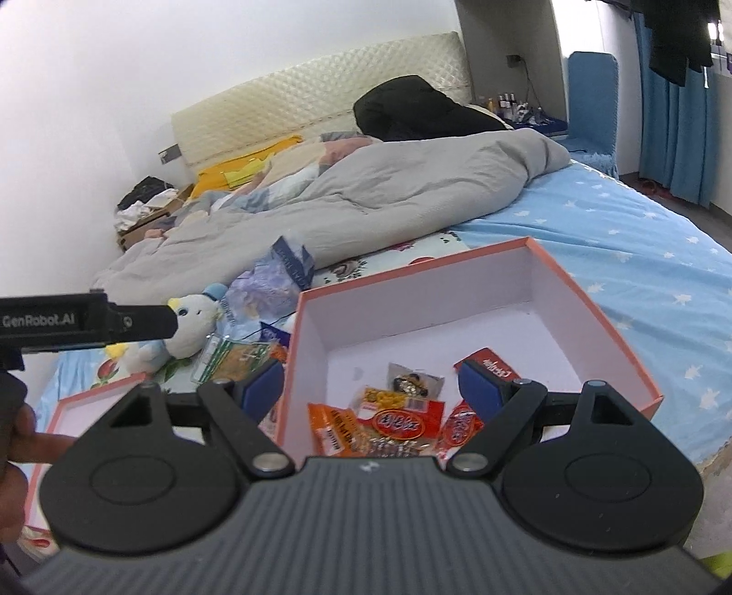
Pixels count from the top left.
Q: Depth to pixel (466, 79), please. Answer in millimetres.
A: 1762
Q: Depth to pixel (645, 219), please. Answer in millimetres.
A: 588
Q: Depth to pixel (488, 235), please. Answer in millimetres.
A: 676
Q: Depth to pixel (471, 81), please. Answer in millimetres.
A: 1774
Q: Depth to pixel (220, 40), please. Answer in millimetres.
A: 1506
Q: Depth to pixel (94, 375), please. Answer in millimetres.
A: 606
